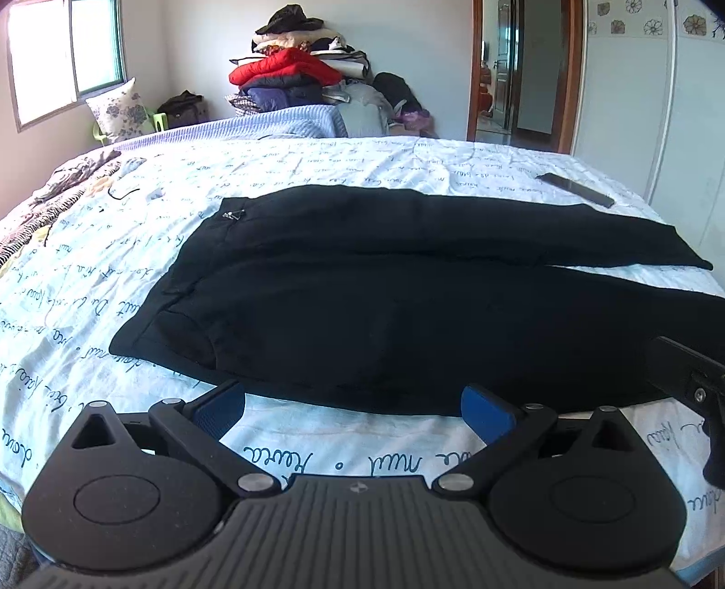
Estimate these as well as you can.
The point at x=410, y=160 vs the point at x=324, y=208, which is nearer the lens?
point at x=324, y=208
Please verify whether the lens is less than 26 cm from the point at x=301, y=167. Write 1 for yes and 0 for no.
0
Estimate depth: the point at x=404, y=132. [cm] Leave out the unit.
214.5
